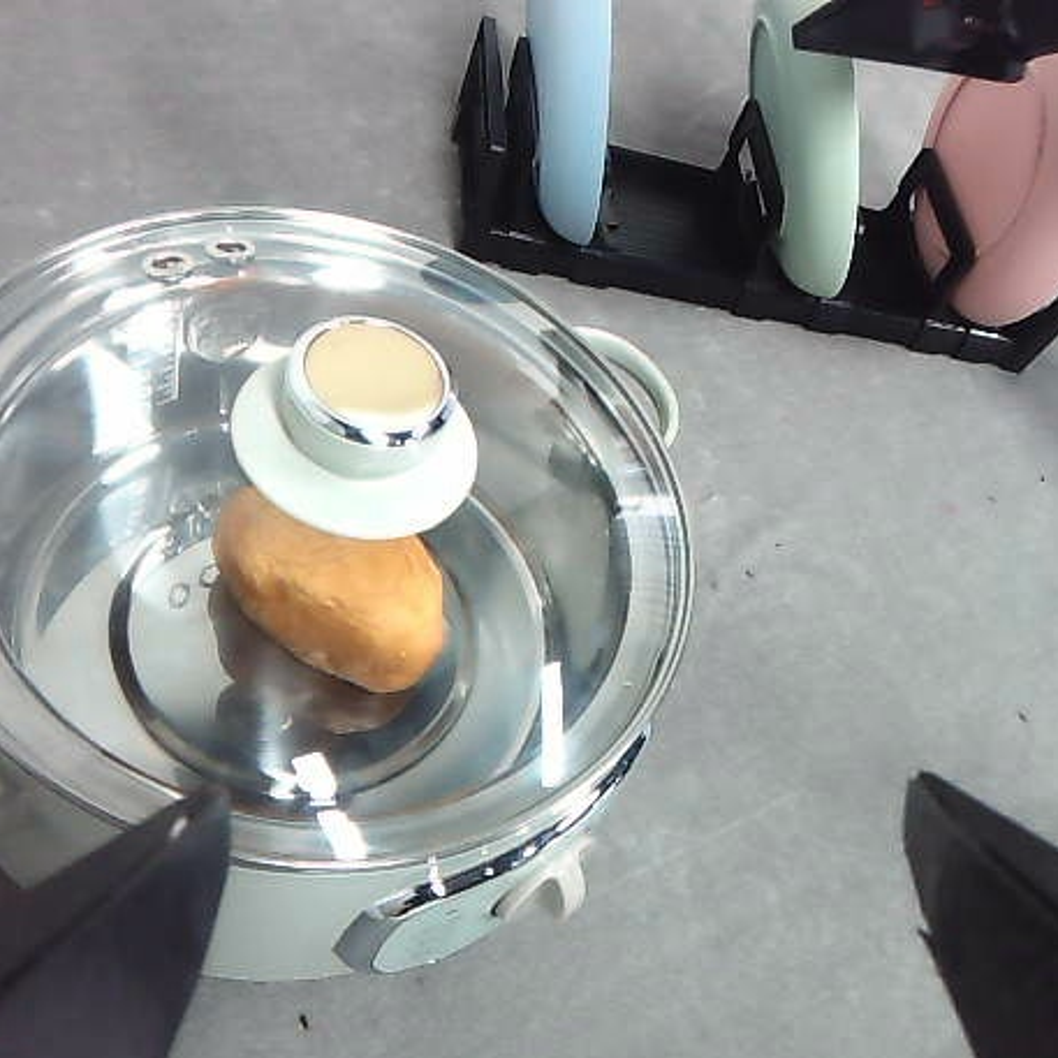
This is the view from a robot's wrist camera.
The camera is 41.7 cm above the work surface.
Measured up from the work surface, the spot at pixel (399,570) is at 11.2 cm.
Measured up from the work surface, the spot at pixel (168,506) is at 5.4 cm.
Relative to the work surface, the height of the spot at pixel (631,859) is 0.0 cm.
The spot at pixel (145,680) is 4.2 cm above the work surface.
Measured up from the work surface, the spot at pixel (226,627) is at 3.6 cm.
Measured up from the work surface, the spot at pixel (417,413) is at 19.7 cm.
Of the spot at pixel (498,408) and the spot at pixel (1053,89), the spot at pixel (498,408) is lower.
